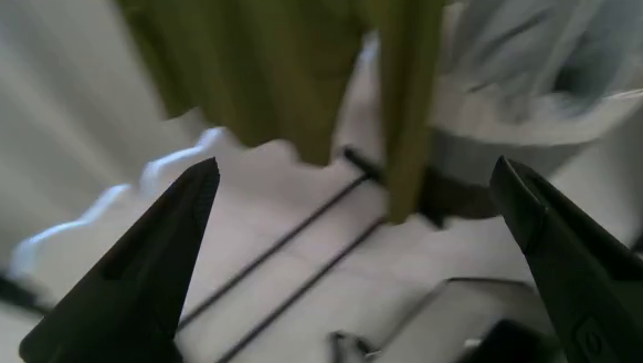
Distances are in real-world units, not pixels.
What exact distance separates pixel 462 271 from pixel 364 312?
27.1 cm

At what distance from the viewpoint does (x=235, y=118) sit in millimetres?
591

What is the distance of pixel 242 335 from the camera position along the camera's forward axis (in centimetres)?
87.0

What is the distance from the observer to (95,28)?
858mm

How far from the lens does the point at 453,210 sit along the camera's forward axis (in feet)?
3.230

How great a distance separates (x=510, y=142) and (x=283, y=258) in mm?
620

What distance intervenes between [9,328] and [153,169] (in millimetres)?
548

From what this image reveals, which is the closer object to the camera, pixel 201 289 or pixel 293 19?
pixel 293 19

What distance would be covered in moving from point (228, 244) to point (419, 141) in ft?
2.247

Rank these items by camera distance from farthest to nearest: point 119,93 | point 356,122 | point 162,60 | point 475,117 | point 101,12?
point 356,122 → point 119,93 → point 101,12 → point 475,117 → point 162,60

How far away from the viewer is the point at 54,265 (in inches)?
41.03

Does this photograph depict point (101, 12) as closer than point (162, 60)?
No

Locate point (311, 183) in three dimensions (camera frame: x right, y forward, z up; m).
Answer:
(-0.032, 1.118, -0.005)

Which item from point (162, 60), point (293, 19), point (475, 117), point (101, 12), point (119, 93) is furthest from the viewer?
point (119, 93)

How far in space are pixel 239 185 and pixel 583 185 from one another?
101.9 cm

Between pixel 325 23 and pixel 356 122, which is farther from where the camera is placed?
pixel 356 122

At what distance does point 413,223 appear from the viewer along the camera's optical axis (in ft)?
3.313

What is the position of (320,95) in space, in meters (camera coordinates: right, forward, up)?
(0.000, 0.527, 0.126)

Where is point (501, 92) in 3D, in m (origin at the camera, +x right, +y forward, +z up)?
(0.317, 0.625, 0.157)

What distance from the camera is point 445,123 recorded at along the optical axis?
0.747 meters

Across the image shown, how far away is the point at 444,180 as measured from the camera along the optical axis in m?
0.913

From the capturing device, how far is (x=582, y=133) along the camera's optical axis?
70.8cm

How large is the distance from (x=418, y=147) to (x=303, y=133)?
181 mm
